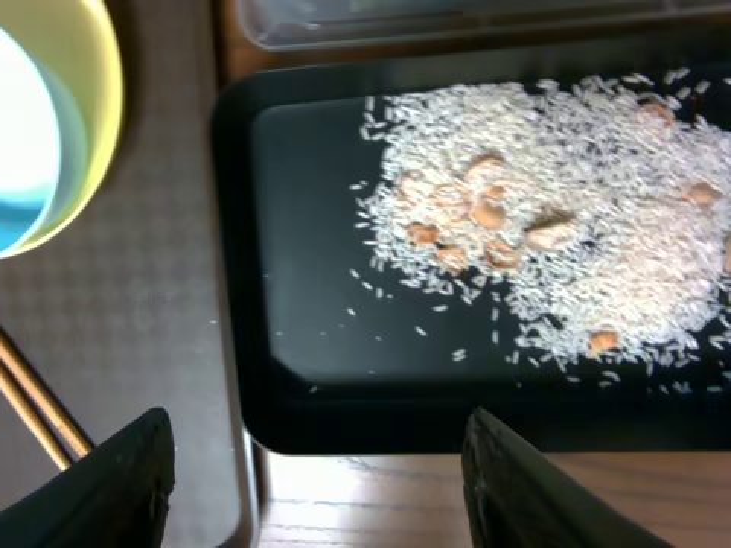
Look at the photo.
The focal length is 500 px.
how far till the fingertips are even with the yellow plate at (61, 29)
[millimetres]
Depth-wise, along the approach, the yellow plate at (61, 29) lies in front of the fingers by 214 millimetres.
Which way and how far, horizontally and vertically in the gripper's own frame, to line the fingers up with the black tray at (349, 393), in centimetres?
To center the black tray at (349, 393) on the tool axis, the gripper moves 2.0 centimetres to the right and 10.9 centimetres down.
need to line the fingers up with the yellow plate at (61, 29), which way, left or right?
To grasp the yellow plate at (61, 29), the jaws have to slide left.
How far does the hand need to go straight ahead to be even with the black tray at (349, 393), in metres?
Moving straight along its axis, the tool tip reaches the level of the black tray at (349, 393) after 0.156 metres.
